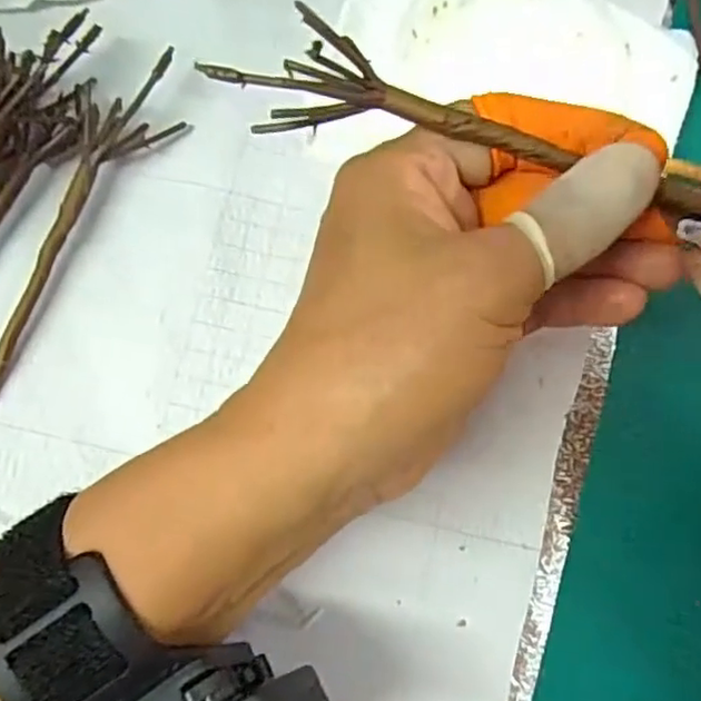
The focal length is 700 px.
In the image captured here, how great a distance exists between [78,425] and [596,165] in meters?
0.189

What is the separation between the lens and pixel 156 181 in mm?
261

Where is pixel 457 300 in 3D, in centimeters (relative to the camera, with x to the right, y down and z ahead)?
(2.4, -1.1, 15.3)

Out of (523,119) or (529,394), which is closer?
(523,119)

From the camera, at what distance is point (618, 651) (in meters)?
0.238

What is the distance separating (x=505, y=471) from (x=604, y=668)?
73 mm

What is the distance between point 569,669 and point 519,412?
88 mm

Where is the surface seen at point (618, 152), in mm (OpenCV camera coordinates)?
(65, -48, 167)

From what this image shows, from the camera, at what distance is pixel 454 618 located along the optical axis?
0.232m

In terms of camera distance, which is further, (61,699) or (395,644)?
(395,644)

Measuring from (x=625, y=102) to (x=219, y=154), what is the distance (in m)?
0.156

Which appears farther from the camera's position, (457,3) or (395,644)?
(457,3)

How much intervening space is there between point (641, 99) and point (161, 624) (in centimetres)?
24.5

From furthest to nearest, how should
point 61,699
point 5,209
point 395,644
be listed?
point 5,209 > point 395,644 > point 61,699

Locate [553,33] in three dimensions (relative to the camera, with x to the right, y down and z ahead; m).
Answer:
(0.081, -0.126, 0.274)

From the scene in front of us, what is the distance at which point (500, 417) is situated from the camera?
0.248 metres

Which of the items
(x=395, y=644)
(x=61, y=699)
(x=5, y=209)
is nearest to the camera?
(x=61, y=699)

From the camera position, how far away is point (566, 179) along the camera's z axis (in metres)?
0.170

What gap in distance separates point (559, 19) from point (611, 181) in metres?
0.145

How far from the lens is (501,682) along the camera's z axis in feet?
0.737

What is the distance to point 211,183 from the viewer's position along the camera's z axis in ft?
0.856

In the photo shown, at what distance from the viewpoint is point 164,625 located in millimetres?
166

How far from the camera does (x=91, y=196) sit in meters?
0.256
